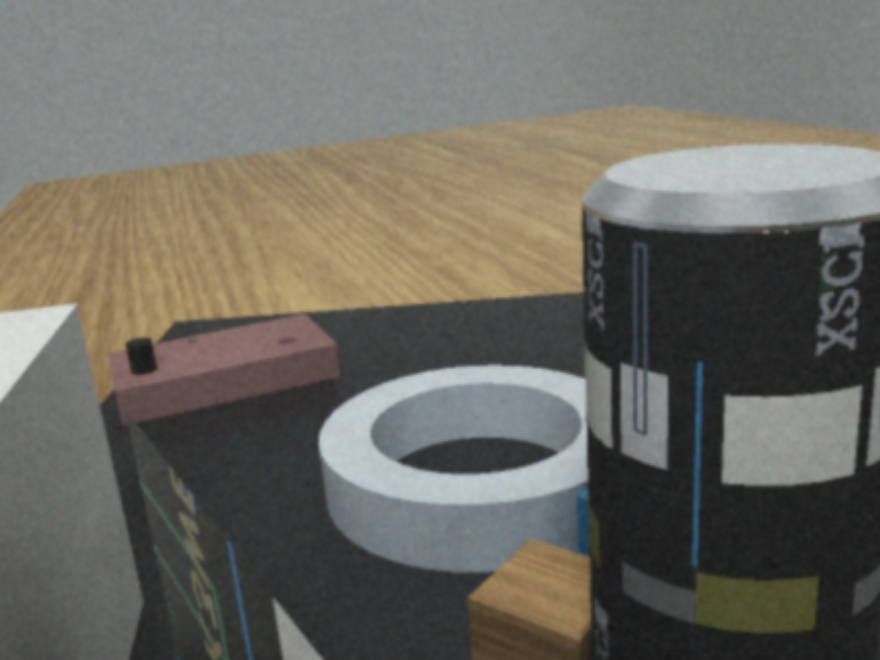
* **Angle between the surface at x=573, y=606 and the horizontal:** 0 deg
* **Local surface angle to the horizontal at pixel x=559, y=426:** 90 deg
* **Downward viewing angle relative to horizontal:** 19 deg
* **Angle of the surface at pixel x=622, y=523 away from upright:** 0 deg
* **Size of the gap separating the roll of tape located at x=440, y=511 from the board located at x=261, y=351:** 7.6 centimetres
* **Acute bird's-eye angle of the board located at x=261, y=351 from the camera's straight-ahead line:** 68 deg
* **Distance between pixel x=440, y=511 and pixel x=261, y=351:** 18.8 centimetres
